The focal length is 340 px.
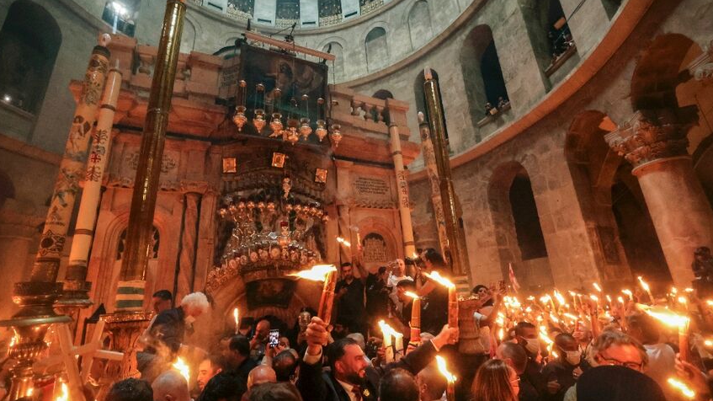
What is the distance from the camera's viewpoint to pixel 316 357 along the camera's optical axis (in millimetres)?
2042

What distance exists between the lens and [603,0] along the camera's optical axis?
848 centimetres

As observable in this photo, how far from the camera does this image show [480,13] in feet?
44.7

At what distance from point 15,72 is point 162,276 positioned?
11285 mm

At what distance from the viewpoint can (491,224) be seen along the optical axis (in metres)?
12.6

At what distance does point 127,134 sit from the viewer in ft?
22.6

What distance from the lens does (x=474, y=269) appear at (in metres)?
12.8

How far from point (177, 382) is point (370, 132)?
721 cm

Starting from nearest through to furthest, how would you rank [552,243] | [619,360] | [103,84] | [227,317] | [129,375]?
1. [619,360]
2. [129,375]
3. [103,84]
4. [227,317]
5. [552,243]

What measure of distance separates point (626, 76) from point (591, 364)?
7.58m

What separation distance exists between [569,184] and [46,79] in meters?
17.4

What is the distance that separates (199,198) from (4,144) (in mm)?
7926

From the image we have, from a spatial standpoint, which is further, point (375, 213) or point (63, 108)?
point (63, 108)

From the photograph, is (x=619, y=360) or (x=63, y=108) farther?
(x=63, y=108)

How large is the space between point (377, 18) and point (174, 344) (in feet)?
60.7

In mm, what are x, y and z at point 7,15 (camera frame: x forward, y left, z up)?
(11658, 11806, 6263)

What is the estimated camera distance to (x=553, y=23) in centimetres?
1253

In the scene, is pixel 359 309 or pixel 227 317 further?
pixel 227 317

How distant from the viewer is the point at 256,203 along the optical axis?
22.4 feet

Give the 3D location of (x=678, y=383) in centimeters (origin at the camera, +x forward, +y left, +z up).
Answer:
(261, -243, -139)

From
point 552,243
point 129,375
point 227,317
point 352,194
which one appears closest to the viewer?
point 129,375

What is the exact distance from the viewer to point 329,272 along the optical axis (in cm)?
181

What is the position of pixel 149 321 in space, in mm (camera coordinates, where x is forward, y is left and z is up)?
(3894, 2333, -1359)
